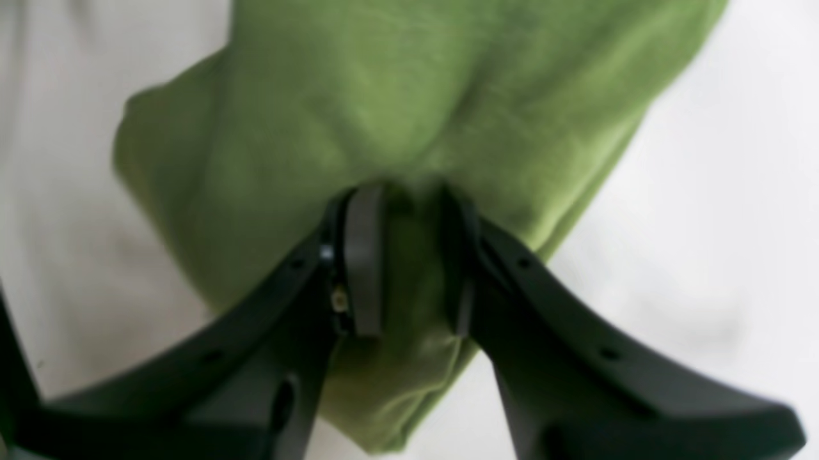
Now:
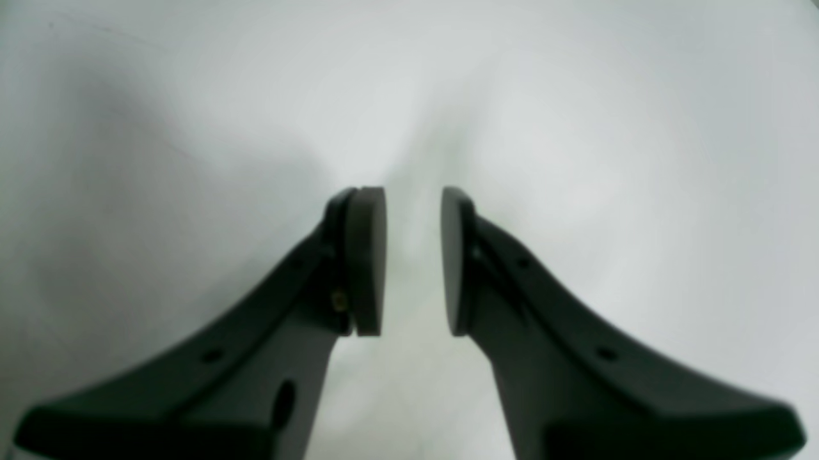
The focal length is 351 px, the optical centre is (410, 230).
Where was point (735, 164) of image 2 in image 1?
out of view
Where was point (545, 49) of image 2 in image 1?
out of view
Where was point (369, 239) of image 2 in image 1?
on the gripper
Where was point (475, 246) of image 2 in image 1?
on the gripper
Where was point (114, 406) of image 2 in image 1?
on the gripper
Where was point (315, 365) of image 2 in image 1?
on the gripper
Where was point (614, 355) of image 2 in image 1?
on the gripper
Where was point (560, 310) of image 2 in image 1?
on the gripper
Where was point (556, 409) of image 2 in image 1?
on the gripper
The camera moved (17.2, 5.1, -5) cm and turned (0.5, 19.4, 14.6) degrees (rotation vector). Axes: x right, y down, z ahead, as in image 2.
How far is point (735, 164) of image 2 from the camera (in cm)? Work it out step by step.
Match in image 1: out of view, so can't triangulate
Estimated depth ≈ 24.5 cm
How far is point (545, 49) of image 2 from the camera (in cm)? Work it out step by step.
Match in image 1: out of view, so can't triangulate
Estimated depth ≈ 24.1 cm
